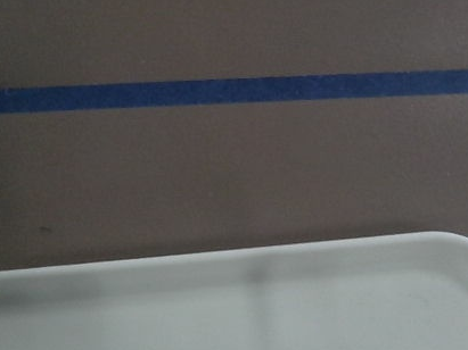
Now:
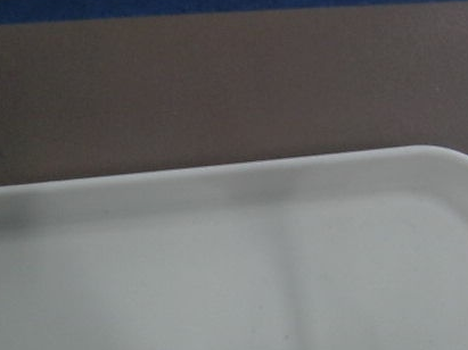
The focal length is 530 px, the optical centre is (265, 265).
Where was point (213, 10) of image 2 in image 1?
[245, 101]
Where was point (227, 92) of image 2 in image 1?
[257, 176]
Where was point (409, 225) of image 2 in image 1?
[422, 300]
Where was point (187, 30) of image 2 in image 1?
[221, 118]
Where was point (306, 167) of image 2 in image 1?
[330, 249]
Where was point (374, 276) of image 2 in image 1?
[390, 347]
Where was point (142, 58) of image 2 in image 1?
[181, 144]
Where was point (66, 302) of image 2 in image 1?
out of view
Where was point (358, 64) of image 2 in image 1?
[376, 151]
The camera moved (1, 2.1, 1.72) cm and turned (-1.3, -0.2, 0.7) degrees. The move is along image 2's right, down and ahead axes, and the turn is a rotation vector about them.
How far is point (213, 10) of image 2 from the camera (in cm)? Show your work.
Match in image 1: (245, 101)
Lens distortion: small
Without the rotation = (245, 101) rotated by (1.3, 0.2, -0.7) degrees = (245, 88)
Disparity in y = 88 - 10 = 78 px
Pixels from centre = 88 - 265 = -177 px
Depth = (focal length × move down - pixels from centre × move ahead) / disparity = (530 × 2.1 - (-177) × 1.72) / 78 = (1113 - (-304.44)) / 78 = 1417.44 / 78 = 18.2 cm
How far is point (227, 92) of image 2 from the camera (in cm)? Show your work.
Match in image 1: (257, 176)
Lens distortion: small
Without the rotation = (257, 176) rotated by (1.3, 0.2, -0.7) degrees = (258, 164)
Disparity in y = 164 - 92 = 72 px
Pixels from centre = 164 - 265 = -101 px
Depth = (focal length × move down - pixels from centre × move ahead) / disparity = (530 × 2.1 - (-101) × 1.72) / 72 = (1113 - (-173.72)) / 72 = 1286.72 / 72 = 17.9 cm
